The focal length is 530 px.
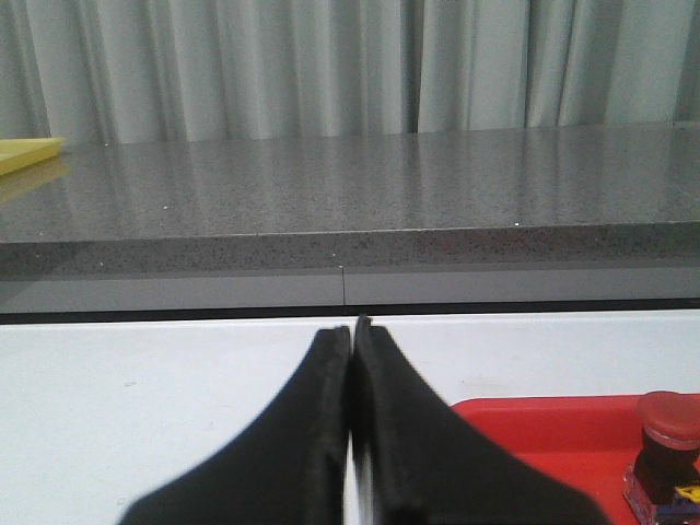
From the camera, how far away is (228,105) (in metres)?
1.145

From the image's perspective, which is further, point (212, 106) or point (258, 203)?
point (212, 106)

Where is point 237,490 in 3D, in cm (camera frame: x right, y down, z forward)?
(-1.3, 2.9, 6.2)

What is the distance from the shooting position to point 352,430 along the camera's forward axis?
0.349 ft

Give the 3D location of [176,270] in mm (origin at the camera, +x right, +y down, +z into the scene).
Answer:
(-187, 35, 578)

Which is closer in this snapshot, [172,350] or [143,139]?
[172,350]

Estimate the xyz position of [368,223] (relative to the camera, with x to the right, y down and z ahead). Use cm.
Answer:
(1.8, -1.5, 57.0)

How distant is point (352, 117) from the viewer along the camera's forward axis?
1105 millimetres

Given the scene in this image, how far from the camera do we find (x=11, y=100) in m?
1.123

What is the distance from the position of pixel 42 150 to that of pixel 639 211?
39.09 inches

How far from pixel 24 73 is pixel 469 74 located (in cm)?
90.9

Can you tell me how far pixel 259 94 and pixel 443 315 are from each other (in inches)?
27.50

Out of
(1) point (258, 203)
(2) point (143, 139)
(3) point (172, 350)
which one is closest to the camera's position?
(3) point (172, 350)

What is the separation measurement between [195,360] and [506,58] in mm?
822

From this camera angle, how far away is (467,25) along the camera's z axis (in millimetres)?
1022

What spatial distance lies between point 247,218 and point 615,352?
400mm

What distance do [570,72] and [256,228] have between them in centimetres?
76.9

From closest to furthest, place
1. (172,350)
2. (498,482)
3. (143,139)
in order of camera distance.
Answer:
1. (498,482)
2. (172,350)
3. (143,139)

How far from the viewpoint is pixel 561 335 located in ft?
1.714

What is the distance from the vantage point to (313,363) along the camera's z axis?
103 mm

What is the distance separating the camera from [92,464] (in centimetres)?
39.5

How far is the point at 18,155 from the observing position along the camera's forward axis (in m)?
0.944

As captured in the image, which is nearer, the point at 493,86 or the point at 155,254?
the point at 155,254
